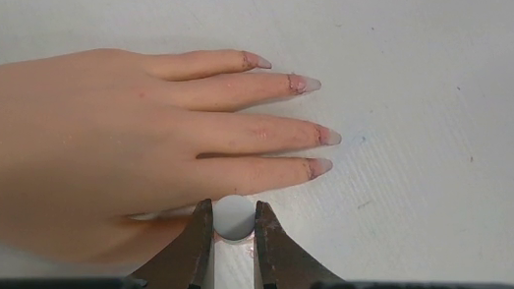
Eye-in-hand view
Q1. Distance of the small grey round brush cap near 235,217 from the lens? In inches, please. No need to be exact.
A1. 5 inches

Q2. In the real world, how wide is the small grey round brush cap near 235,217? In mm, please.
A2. 13 millimeters

